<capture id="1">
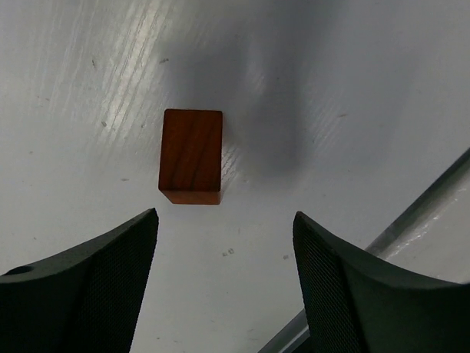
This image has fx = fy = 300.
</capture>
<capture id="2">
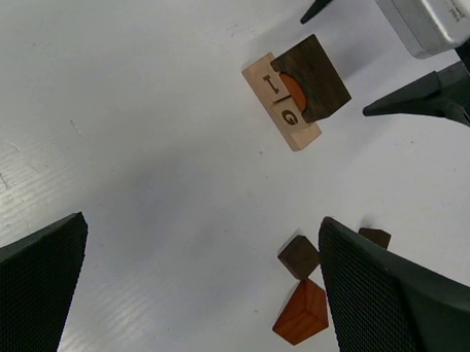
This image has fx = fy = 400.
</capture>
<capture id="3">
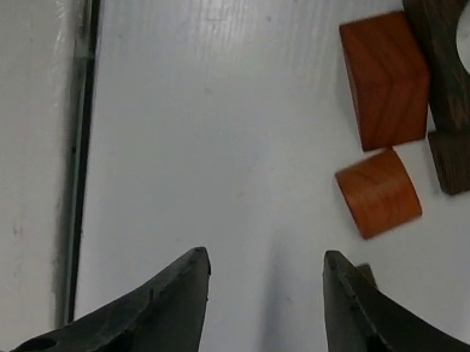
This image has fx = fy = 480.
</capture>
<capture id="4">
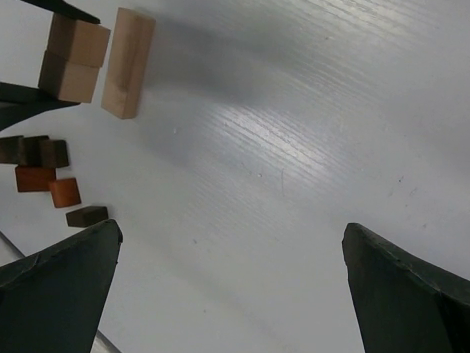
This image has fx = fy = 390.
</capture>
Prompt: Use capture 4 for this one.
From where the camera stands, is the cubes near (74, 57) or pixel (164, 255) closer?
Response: The cubes near (74, 57)

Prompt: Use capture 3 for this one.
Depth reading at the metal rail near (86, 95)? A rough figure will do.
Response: About 236 mm

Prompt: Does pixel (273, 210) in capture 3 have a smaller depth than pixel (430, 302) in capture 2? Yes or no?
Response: No

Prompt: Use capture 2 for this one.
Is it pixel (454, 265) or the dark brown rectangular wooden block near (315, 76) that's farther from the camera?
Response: Pixel (454, 265)

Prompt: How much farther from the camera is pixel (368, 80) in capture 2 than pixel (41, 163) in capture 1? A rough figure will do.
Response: 259 mm

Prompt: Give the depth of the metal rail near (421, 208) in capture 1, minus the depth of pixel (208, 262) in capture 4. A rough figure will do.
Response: -164 mm

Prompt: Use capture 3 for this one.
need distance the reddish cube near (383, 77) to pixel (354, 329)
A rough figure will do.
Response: About 129 mm

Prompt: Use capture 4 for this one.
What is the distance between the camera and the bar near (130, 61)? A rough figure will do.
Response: About 332 mm

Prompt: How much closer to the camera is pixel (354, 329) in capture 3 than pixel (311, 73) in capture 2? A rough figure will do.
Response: 225 mm

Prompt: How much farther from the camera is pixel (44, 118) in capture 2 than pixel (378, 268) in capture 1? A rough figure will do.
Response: 220 mm

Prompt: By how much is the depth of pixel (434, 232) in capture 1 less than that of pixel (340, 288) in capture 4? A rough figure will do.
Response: 92 mm

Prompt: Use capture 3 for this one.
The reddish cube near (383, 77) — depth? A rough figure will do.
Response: About 187 mm

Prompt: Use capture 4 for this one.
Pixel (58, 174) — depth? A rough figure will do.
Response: About 444 mm

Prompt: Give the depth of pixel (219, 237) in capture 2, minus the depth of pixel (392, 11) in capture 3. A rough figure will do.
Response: 145 mm

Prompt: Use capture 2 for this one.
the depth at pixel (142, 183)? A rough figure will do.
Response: About 327 mm

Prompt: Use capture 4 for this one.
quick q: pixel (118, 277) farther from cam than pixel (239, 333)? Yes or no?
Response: Yes

